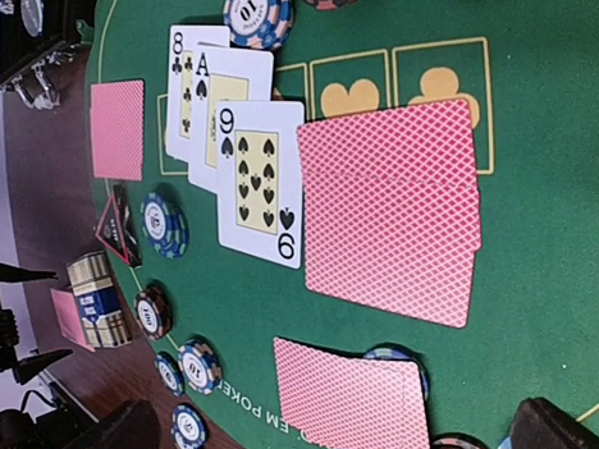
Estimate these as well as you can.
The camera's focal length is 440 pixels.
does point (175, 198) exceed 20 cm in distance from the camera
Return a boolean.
True
